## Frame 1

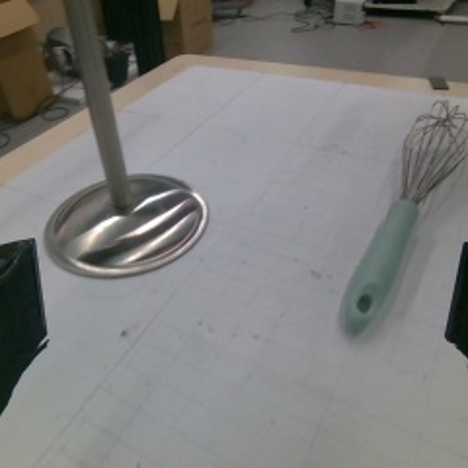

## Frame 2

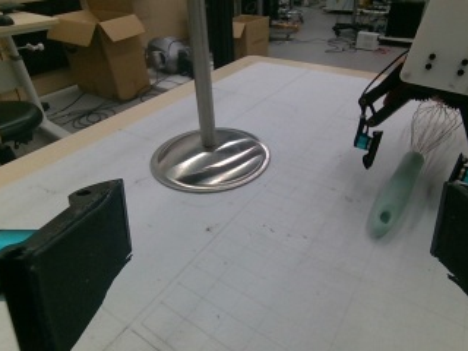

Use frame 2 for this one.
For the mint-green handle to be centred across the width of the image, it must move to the left.
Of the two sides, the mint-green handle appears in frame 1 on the right.
